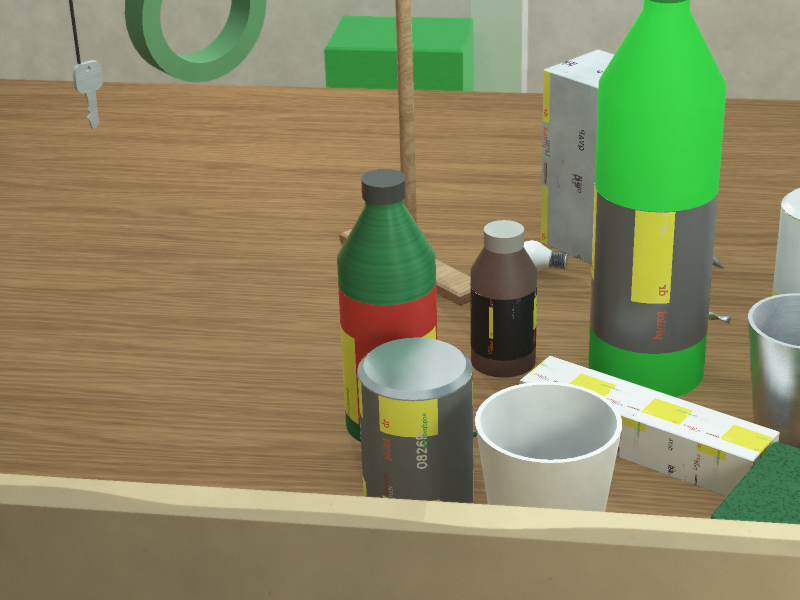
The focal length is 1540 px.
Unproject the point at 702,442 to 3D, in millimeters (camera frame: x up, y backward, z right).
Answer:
(-95, -1032, 202)

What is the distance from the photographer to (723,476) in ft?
3.387

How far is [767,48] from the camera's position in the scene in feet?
11.972

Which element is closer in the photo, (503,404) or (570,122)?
(503,404)

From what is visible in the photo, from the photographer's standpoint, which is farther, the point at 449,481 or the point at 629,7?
the point at 629,7

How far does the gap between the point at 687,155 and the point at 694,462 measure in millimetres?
209

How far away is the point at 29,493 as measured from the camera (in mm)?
622

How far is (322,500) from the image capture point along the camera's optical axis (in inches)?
24.11

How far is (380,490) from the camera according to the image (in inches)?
39.51

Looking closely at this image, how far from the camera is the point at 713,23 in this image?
363.6cm

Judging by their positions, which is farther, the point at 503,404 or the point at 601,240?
the point at 601,240

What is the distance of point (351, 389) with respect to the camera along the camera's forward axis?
109.3cm

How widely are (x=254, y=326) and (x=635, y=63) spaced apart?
397 millimetres

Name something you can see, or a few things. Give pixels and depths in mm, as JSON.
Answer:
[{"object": "key", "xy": [89, 87], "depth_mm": 1059}]

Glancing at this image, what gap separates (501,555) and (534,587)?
1.9cm

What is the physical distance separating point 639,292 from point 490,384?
0.462ft

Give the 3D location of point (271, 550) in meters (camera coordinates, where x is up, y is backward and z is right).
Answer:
(-0.099, -0.608, -0.051)

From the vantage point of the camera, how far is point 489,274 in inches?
45.06
